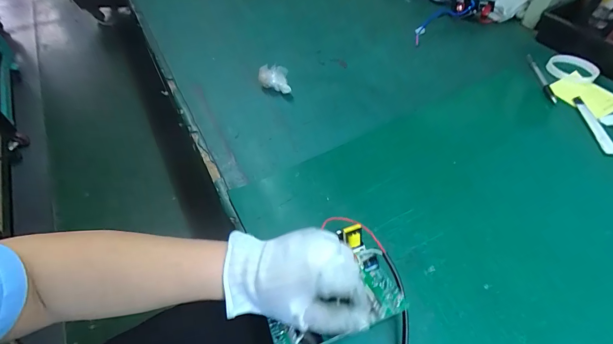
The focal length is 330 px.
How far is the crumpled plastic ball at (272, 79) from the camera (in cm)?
60.1
